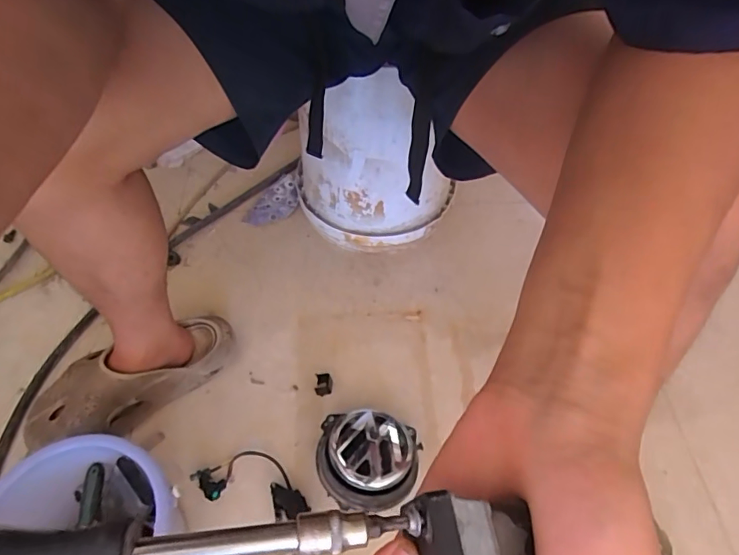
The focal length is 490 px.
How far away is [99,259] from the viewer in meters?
0.453

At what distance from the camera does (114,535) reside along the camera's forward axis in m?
0.128

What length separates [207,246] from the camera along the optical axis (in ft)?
2.971

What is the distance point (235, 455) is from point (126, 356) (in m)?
0.199

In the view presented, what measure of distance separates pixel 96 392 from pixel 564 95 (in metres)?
0.638

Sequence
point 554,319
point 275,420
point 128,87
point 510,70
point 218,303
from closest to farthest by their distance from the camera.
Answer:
point 554,319 < point 128,87 < point 510,70 < point 275,420 < point 218,303

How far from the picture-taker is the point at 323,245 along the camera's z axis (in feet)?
3.007

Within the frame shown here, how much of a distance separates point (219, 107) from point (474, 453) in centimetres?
38.0

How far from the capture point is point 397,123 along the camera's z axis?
2.279 ft

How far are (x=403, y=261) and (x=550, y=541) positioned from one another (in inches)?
30.08

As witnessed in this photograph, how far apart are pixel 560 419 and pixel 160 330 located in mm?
583

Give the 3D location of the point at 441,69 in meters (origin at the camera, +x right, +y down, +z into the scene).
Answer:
(0.065, -0.187, 0.443)

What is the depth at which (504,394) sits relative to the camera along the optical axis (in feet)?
0.610

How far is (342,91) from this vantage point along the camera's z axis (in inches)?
26.06

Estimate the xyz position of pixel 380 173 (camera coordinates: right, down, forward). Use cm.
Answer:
(1.8, -16.2, 76.7)

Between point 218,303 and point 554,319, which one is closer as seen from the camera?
point 554,319

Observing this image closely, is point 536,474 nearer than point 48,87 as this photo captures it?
Yes

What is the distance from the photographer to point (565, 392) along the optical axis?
17.3 centimetres

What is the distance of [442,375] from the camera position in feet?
2.521

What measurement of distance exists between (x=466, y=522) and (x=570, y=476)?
37 mm

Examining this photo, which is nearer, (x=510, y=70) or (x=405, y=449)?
(x=510, y=70)

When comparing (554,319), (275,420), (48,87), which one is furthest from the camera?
(275,420)

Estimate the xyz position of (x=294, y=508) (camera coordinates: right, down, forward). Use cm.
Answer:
(-9.5, 29.6, 62.9)
